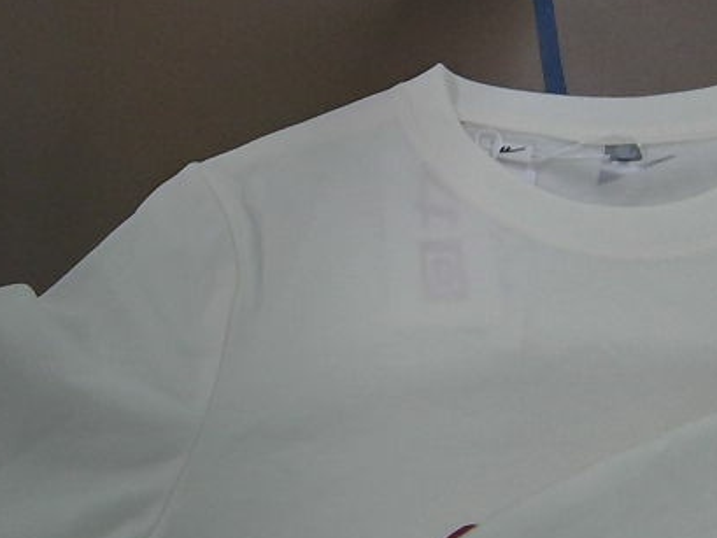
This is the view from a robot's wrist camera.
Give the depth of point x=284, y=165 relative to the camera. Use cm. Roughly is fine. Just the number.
38
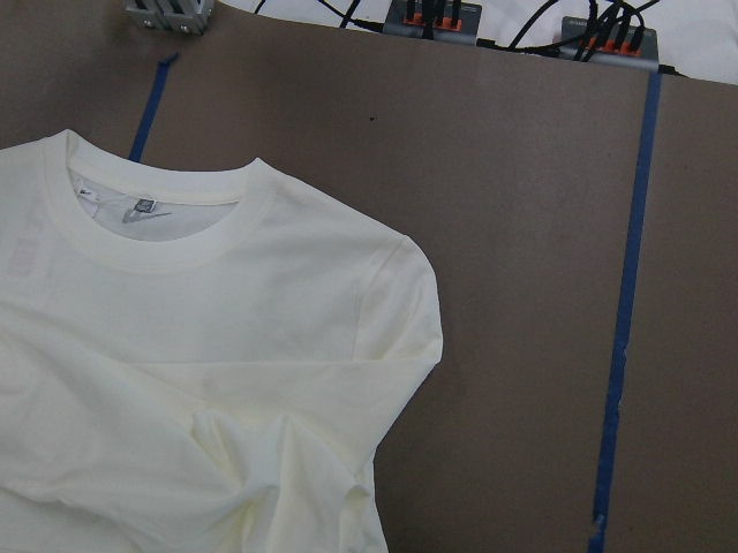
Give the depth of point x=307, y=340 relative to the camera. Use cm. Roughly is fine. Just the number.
39
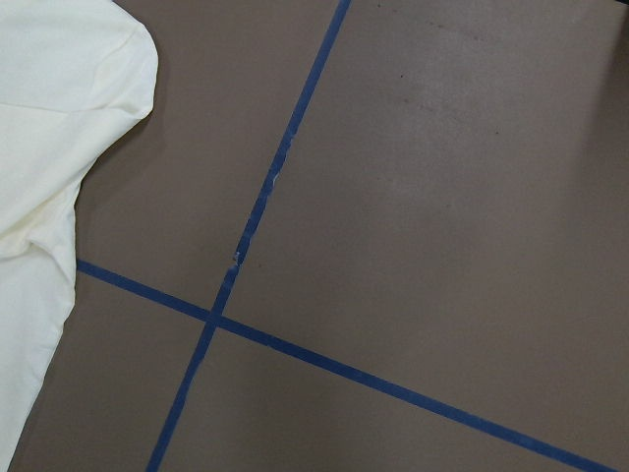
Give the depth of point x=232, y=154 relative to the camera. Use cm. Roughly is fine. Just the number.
41
